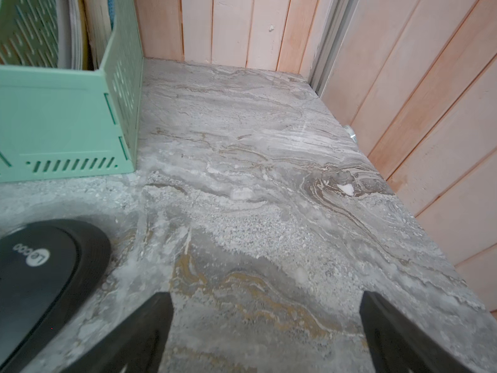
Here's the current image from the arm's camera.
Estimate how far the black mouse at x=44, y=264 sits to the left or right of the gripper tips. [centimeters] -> Left: 13.1 cm
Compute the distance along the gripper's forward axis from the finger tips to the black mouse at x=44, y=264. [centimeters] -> 2.5 cm
